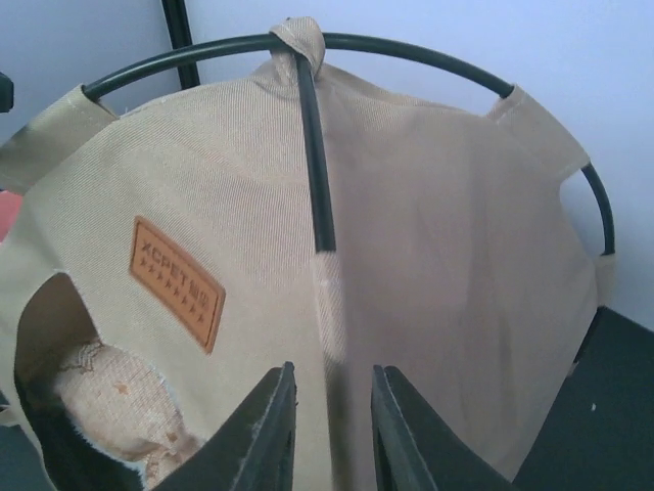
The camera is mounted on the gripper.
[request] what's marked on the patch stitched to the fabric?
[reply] dark lettering that looks like xcpetm
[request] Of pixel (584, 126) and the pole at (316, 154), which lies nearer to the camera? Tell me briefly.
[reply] The pole at (316, 154) is nearer.
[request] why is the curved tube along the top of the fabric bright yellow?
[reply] it isn't yellow, the curved tube is a dark green or black colour.
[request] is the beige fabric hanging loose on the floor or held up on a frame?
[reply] it's held up on a dark frame by fabric loops.
